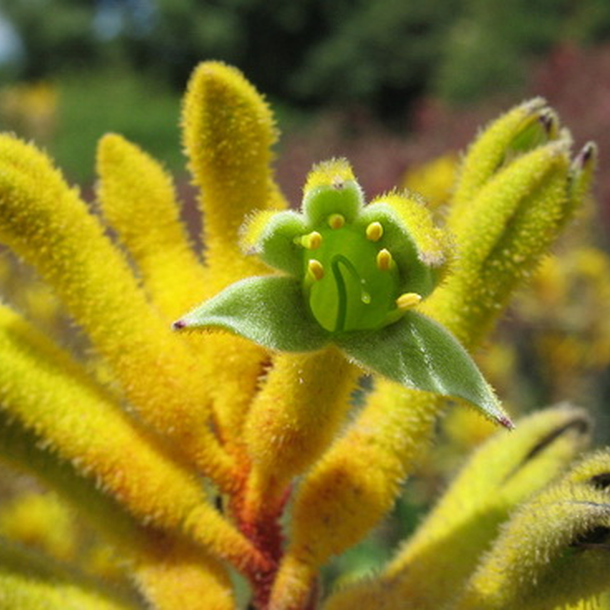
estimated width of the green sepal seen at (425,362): 0.5 cm.
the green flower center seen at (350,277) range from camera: 11.6 cm.
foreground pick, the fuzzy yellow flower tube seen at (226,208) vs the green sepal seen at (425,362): The green sepal.
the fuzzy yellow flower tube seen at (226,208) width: 0.8 cm.
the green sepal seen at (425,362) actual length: 1.5 cm.
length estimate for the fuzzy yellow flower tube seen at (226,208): 3.6 cm.
